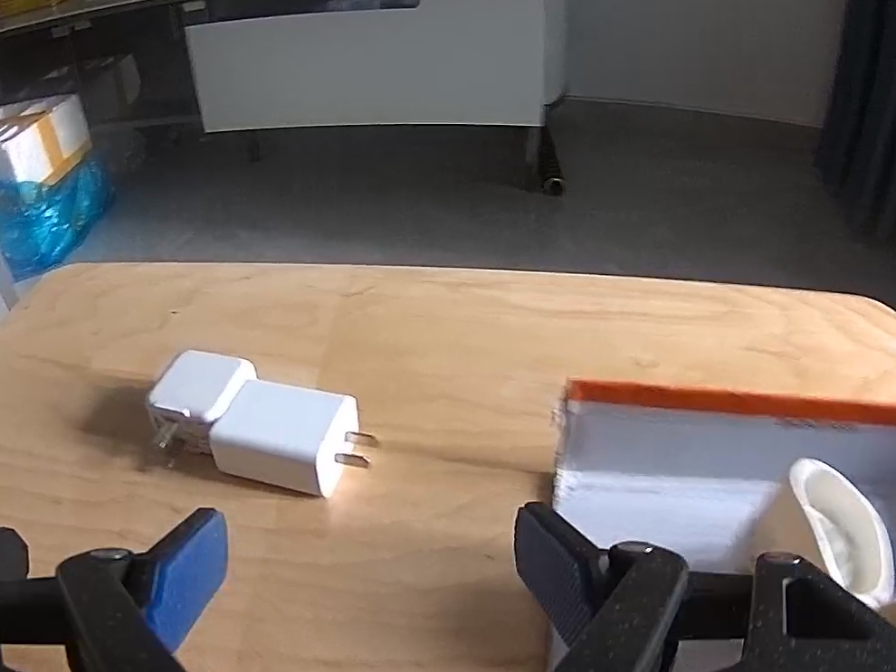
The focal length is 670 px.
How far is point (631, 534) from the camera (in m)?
0.234
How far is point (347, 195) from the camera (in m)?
1.250
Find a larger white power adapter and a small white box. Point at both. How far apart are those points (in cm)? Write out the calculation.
Larger white power adapter: at (282, 434), depth ≈ 25.9 cm
Small white box: at (21, 140), depth ≈ 103.1 cm
Gap across the image ≈ 72.0 cm
Depth gap = 103.1 - 25.9 = 77.2 cm
Straight-line distance = √(gap across the image² + depth gap²) = √(72.0² + 77.2²) = 105.6 cm
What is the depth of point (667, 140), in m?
1.389
